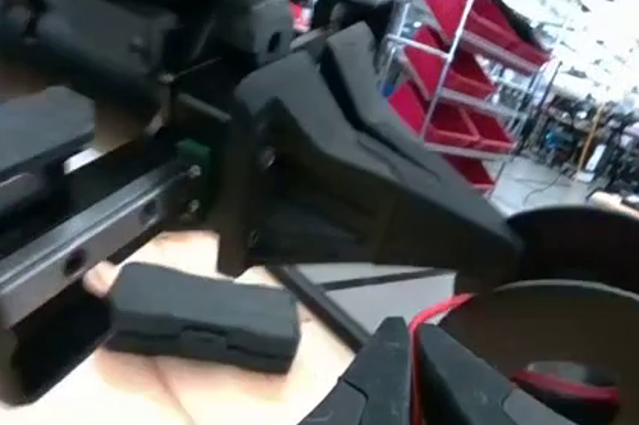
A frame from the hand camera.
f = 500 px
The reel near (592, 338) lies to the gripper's right.
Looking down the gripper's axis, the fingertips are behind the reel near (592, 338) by 1.1cm.
